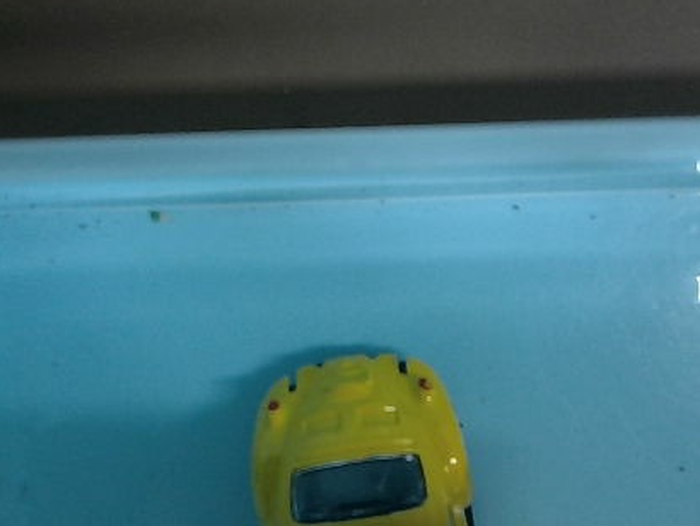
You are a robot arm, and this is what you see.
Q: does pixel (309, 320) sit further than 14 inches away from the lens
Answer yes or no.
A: no
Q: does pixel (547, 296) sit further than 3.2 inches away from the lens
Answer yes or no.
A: yes
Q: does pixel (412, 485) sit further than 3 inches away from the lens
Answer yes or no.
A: yes
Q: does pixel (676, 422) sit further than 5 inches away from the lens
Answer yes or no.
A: yes
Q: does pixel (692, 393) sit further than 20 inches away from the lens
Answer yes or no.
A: no
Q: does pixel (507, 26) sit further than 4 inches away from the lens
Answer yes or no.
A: yes
